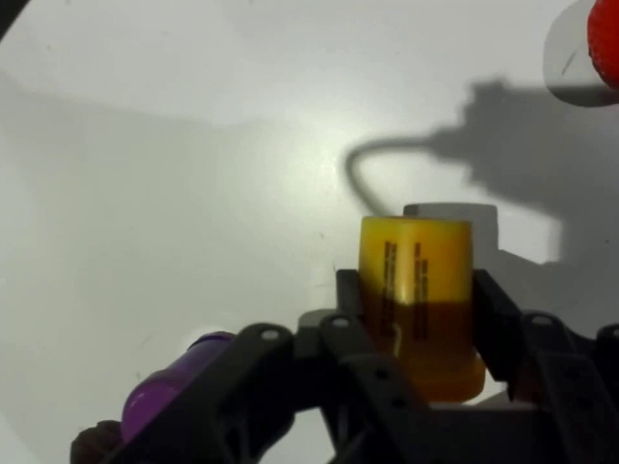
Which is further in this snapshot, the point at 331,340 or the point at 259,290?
the point at 259,290

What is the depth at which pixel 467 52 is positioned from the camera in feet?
0.634

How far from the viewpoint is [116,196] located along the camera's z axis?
249 mm

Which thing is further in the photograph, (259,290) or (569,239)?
(259,290)

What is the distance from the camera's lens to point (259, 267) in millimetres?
234

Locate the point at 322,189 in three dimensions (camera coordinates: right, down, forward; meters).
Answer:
(0.006, -0.020, 0.219)

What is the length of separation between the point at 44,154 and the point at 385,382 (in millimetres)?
236

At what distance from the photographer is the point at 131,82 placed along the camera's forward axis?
236mm

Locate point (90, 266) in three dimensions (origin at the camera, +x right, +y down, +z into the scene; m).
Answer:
(-0.118, 0.019, 0.260)

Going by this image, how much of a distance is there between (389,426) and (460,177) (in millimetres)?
145

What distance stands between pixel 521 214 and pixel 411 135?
0.058 m

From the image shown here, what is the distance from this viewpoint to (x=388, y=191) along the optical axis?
21.2cm

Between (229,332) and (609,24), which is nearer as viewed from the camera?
(609,24)

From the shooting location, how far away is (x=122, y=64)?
0.236m

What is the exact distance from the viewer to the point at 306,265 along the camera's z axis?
227 mm

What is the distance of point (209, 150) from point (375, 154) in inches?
3.18

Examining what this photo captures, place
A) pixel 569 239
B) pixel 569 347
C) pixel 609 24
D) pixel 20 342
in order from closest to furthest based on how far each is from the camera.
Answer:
pixel 569 347 < pixel 609 24 < pixel 569 239 < pixel 20 342

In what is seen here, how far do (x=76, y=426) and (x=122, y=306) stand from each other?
0.085 metres

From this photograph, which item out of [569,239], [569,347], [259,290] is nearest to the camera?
[569,347]

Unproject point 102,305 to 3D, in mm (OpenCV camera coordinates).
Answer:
(-112, 40, 262)

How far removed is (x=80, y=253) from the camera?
0.261m

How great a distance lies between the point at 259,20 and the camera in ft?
0.703

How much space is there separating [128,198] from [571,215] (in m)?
0.209
